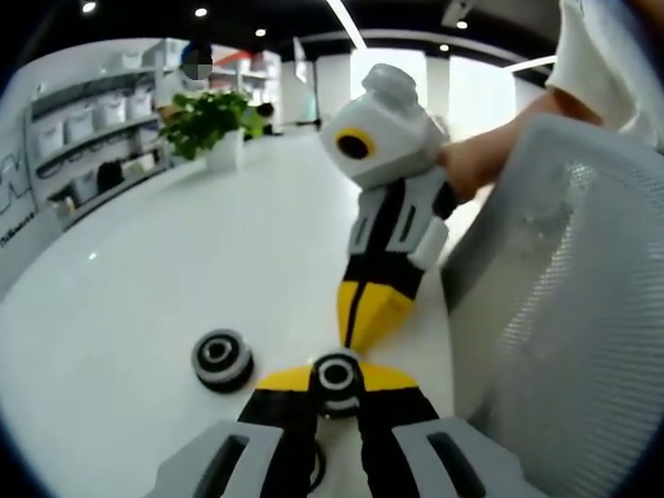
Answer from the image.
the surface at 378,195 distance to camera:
7.0 in
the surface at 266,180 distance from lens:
20.8 in
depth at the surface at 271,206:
15.1 in
